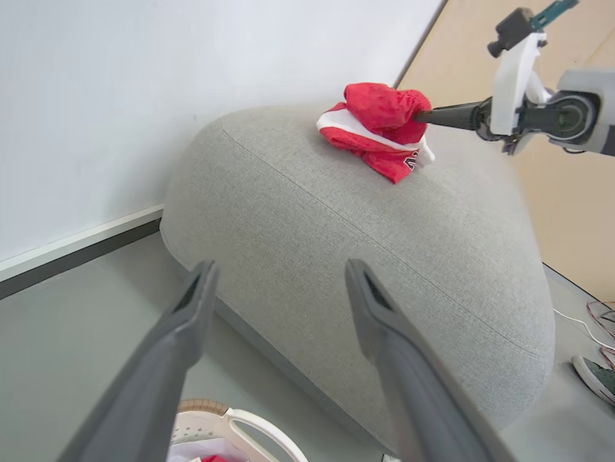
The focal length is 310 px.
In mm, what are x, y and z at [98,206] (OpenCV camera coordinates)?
(-345, -41, 482)

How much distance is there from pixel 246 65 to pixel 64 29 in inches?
13.44

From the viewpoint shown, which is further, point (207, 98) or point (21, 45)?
point (207, 98)

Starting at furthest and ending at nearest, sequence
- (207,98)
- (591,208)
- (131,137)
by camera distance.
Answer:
(591,208)
(207,98)
(131,137)

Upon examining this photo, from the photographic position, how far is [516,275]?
403 mm

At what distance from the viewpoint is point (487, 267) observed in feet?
1.270

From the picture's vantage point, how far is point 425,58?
1.400 meters

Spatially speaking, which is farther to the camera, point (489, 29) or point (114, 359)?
point (489, 29)

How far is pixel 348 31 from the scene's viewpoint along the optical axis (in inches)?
33.85

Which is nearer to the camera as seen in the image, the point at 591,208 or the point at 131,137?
the point at 131,137

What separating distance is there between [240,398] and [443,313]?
12.91 inches

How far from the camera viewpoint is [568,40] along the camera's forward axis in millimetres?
1183

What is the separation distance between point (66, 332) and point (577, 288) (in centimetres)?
188.0

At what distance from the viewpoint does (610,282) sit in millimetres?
1394

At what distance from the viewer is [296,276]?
38.8 cm

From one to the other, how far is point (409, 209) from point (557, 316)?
3.774 ft

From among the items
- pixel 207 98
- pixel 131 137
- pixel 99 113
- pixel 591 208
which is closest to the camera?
pixel 99 113

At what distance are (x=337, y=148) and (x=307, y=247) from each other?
159 millimetres

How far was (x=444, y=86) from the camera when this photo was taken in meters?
1.407

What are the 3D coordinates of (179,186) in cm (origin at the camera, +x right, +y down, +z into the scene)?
(-18.8, -6.5, 44.2)

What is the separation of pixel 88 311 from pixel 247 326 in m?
0.256

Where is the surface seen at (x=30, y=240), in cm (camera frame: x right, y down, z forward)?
(-40.0, 1.2, 40.0)

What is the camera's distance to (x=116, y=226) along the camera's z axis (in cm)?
53.0
